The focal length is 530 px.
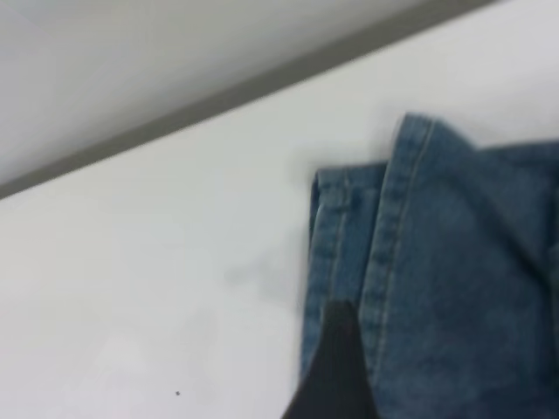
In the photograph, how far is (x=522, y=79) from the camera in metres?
0.35

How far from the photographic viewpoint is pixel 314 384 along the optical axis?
0.298ft

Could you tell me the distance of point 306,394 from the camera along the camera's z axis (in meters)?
0.09

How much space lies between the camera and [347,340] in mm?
105

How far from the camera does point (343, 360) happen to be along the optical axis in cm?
9.8
